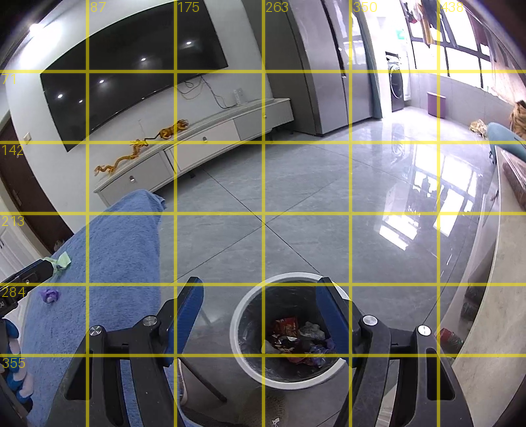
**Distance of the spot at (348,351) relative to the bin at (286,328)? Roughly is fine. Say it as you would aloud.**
Forty-six centimetres

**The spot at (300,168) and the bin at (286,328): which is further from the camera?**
The spot at (300,168)

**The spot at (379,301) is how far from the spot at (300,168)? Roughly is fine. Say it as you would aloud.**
One hundred one centimetres

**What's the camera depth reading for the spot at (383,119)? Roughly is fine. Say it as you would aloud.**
One hundred seventy-nine centimetres

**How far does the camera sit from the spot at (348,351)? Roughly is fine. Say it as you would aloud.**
Seven centimetres

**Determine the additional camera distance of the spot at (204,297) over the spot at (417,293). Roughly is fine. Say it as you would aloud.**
Twenty-four centimetres

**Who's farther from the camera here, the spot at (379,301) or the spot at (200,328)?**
The spot at (200,328)

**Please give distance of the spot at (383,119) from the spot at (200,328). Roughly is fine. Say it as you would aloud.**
Two hundred sixty-one centimetres

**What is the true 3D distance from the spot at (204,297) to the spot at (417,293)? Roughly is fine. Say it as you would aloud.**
Eighty-one centimetres

